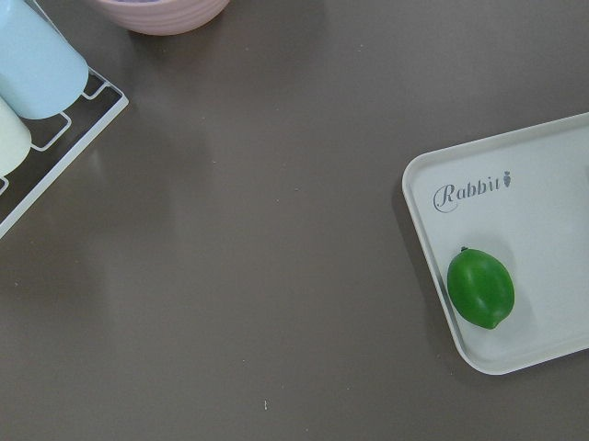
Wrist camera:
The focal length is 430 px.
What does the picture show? It shows a grey-brown surface seen from above, with a green lime-like fruit on a white tray, part of a pink bowl, and a white rack holding pale cup-like items.
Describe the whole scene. A plain grey-brown surface fills most of the view, with a white tray marked "Rabbit" on the right holding a green lime-like fruit. At the upper left, a light blue cup-like item and a pale one rest on a white wire rack. Part of a pink ridged bowl shows at the top edge.
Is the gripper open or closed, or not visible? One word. Unseen
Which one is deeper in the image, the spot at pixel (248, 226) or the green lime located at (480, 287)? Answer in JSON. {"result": "spot at pixel (248, 226)"}
